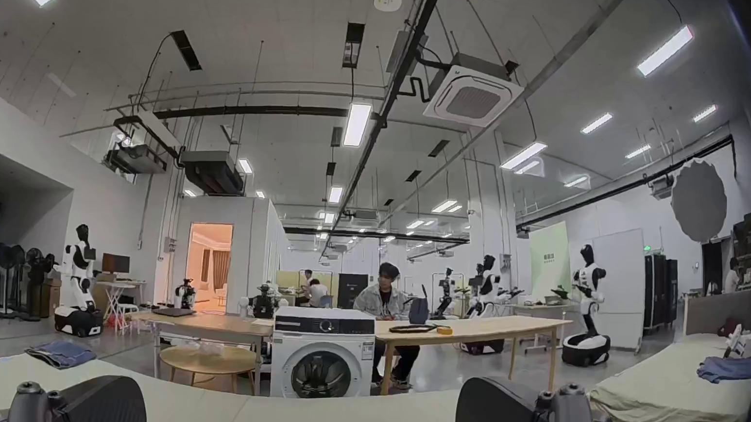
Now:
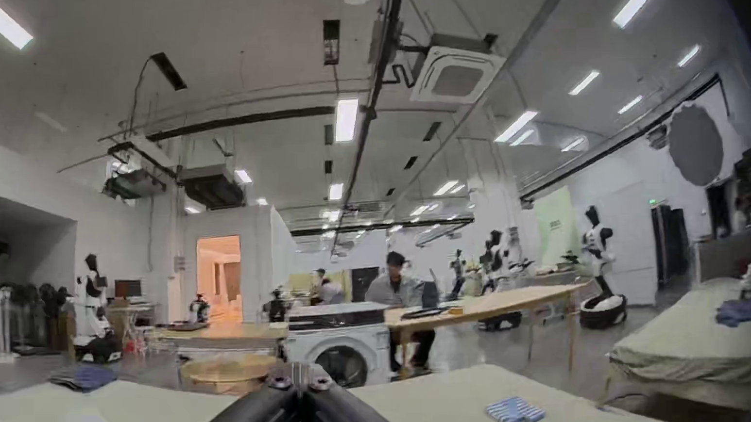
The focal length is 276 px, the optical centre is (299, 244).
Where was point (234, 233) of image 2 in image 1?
[228, 222]
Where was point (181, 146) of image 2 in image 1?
[188, 127]
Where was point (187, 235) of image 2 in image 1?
[182, 218]
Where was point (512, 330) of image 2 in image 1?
[494, 355]
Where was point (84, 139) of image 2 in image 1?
[92, 107]
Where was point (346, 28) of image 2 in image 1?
[370, 34]
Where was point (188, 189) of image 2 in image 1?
[188, 171]
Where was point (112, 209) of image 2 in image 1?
[111, 181]
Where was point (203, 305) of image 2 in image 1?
[190, 291]
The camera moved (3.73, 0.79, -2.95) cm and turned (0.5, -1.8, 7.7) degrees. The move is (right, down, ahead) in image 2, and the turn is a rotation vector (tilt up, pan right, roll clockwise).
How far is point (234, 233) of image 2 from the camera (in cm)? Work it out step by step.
Match in image 1: (228, 222)
Lens distortion: small
Without the rotation = (228, 222) rotated by (-0.5, 1.8, -7.7) degrees = (235, 234)
Disparity in x = 235 − 234 = 1 px, too small to triangulate
Estimated depth ≈ 685.3 cm
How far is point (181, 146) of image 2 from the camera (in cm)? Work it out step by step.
Match in image 1: (188, 127)
Lens distortion: too large to triangulate
Estimated depth ≈ 629.9 cm
